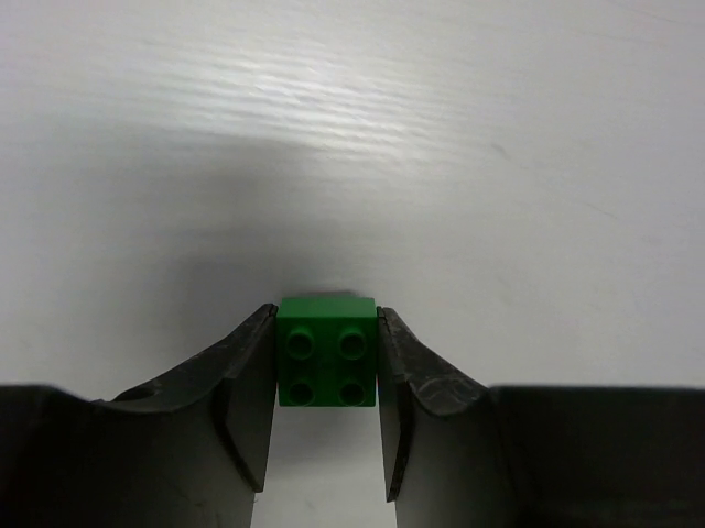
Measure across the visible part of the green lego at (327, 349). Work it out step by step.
Physical span ≈ 3.7 cm
Edge pixels: (327, 294), (327, 406)
Span in the image = 406 − 294 = 112 px
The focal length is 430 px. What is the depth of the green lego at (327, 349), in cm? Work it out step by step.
Depth = focal length × physical span ÷ span in the image = 430 × 3.7 ÷ 112 = 14.2 cm
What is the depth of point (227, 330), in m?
0.16
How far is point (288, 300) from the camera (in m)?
0.15
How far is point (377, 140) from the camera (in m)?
0.15
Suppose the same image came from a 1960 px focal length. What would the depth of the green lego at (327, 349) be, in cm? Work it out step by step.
Depth = focal length × physical span ÷ span in the image = 1960 × 3.7 ÷ 112 = 64.8 cm
